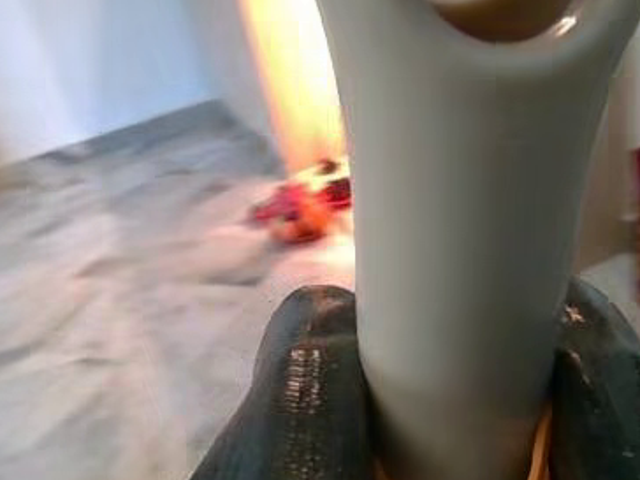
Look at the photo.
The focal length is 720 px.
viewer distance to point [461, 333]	6 centimetres
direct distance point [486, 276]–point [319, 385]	2 centimetres
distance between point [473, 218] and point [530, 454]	3 centimetres
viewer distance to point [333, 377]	7 centimetres
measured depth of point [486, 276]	6 centimetres
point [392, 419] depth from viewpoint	7 centimetres
